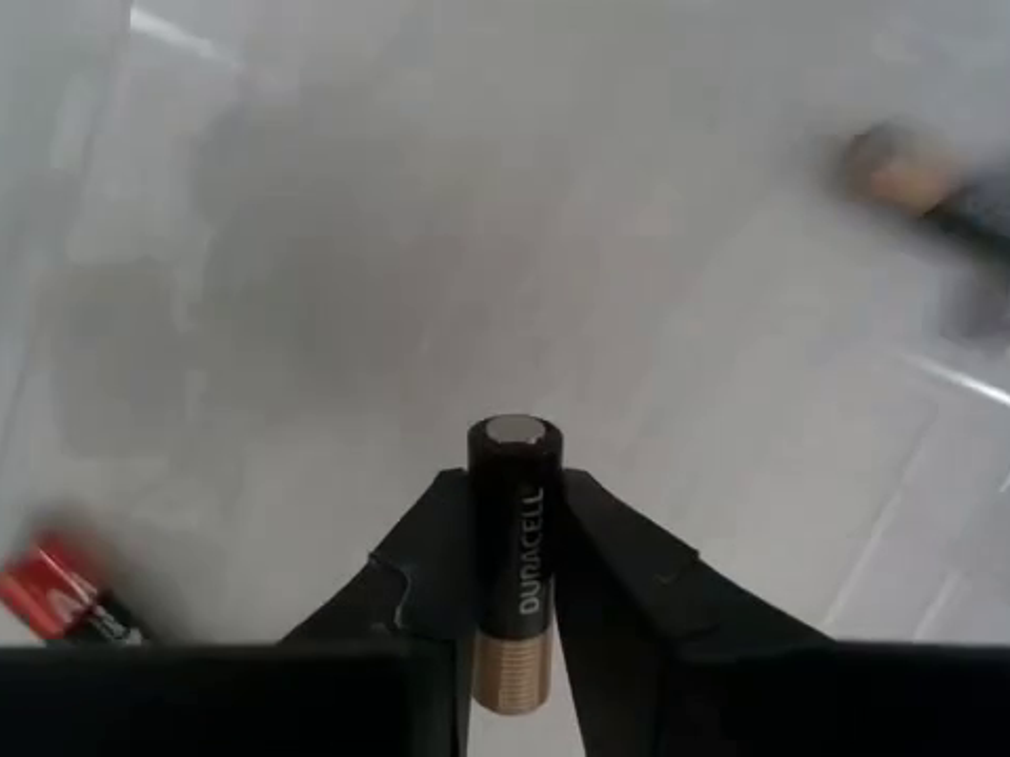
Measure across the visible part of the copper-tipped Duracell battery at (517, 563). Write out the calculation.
Actual size ≈ 4.4 cm
Opposite edges: (515, 415), (521, 713)
Apparent size = √((521 − 515)² + (713 − 415)²) = 298 px
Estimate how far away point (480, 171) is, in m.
0.135
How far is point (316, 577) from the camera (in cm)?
15.1
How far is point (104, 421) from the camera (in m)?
0.133
